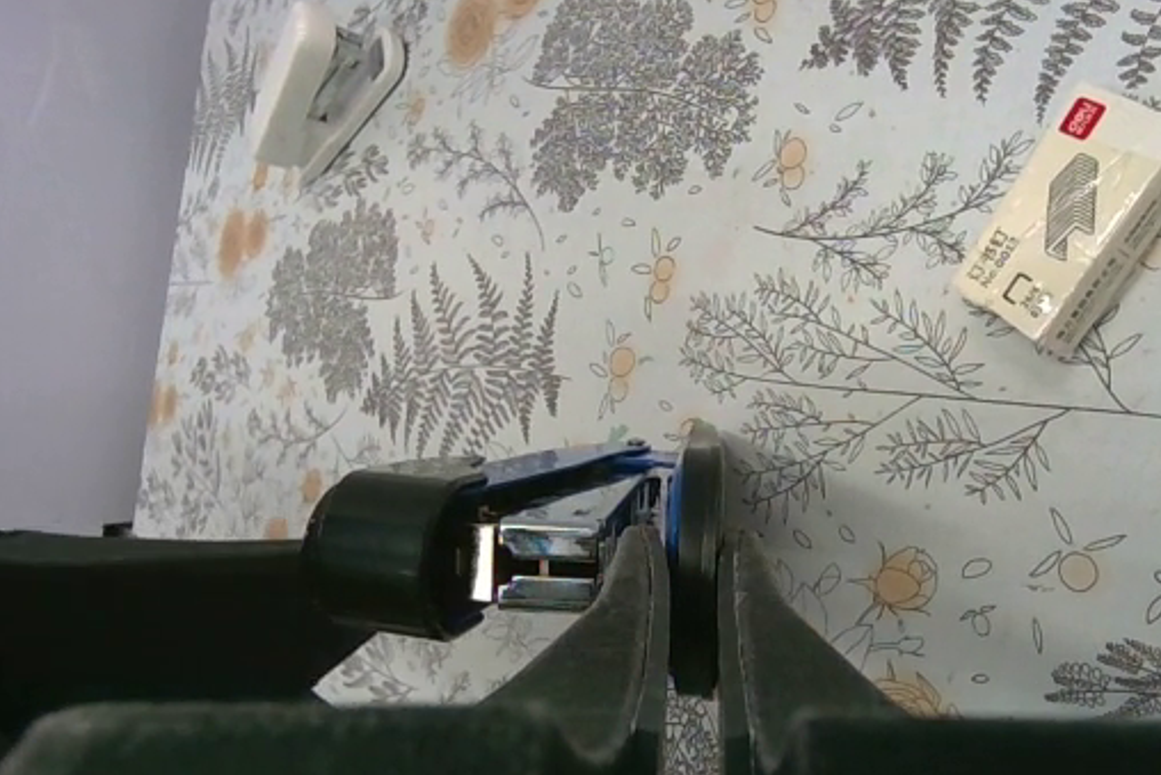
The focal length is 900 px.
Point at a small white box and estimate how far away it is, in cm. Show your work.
Position in the image: (1111, 170)
Edge pixels: (1008, 321), (1152, 110)
Apparent size = sqrt((1152 - 1008)^2 + (321 - 110)^2) = 255 px
Physical size ≈ 5.2 cm
Distance = focal length * physical size / apparent size = 900 * 5.2 / 255 = 18.4 cm
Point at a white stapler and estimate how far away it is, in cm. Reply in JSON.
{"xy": [330, 78], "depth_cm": 43.8}
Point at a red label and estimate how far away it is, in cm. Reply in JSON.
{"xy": [1082, 120], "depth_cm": 19.9}
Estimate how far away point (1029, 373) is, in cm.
22.1
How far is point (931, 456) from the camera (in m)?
0.238
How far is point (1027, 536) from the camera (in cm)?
21.9
